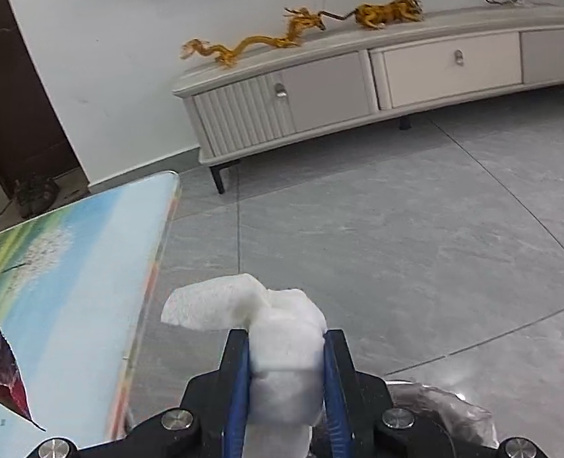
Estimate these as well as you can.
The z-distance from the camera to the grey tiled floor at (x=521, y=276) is 79 centimeters.
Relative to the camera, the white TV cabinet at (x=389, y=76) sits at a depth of 127 centimeters.
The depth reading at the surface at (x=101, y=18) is 130 centimeters.
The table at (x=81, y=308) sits 34 centimeters from the camera.
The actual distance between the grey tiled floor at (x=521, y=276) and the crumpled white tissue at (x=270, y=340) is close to 87 centimeters.
